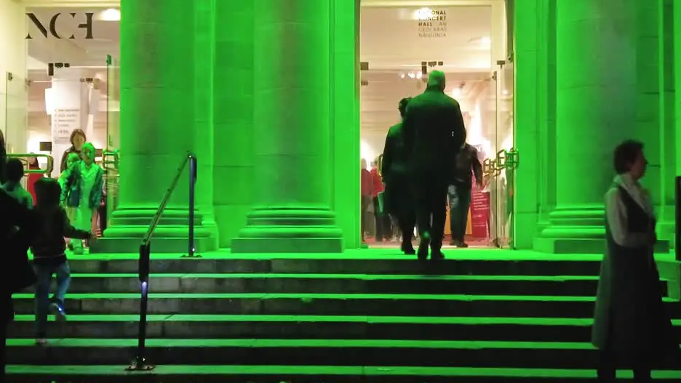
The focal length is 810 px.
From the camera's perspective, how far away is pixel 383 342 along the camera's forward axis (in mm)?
7977

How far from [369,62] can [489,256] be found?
7.94 metres

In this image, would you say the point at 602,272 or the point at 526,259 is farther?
the point at 526,259

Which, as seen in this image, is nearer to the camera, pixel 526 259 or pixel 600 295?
pixel 600 295

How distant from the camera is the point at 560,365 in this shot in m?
7.65

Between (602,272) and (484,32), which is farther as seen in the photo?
(484,32)

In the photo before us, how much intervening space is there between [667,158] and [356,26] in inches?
221

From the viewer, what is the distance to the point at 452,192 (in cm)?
1409

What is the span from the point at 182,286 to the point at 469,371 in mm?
3631

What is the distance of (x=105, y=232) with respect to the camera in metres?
11.8

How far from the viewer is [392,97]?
64.1 feet

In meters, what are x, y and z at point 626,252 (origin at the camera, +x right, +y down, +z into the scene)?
(2.24, 0.48, 6.32)

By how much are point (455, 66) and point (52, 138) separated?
28.0ft

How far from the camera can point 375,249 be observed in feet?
43.5

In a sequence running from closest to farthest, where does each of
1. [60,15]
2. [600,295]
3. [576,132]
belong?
[600,295] → [576,132] → [60,15]

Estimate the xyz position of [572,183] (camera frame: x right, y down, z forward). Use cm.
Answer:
(334, -11, 1165)

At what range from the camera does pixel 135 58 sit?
11.7 metres

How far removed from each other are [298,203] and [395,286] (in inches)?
117

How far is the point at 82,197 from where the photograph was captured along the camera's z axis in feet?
38.5

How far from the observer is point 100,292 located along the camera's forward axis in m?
9.43

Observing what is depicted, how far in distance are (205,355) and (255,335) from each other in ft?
2.21

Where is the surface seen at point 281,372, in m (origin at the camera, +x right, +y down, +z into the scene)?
(-0.53, 1.65, 7.33)

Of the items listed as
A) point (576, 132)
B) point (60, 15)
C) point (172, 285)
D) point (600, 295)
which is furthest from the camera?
point (60, 15)
